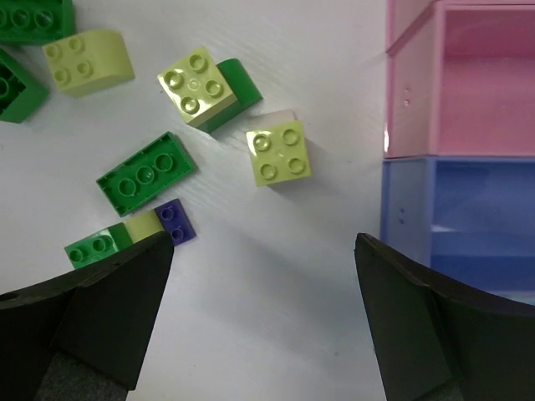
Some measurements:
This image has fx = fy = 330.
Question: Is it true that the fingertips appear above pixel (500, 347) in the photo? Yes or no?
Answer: Yes.

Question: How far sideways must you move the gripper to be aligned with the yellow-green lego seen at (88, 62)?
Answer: It comes to 11.7 cm to the left.

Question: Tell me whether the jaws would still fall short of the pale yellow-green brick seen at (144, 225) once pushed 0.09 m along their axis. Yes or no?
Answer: No.

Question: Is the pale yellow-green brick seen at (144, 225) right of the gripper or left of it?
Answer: Should be left.

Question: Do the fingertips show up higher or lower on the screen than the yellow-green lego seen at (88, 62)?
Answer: The fingertips are lower in the photo.

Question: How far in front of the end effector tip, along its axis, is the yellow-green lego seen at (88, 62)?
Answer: I'd say 12.3 cm.

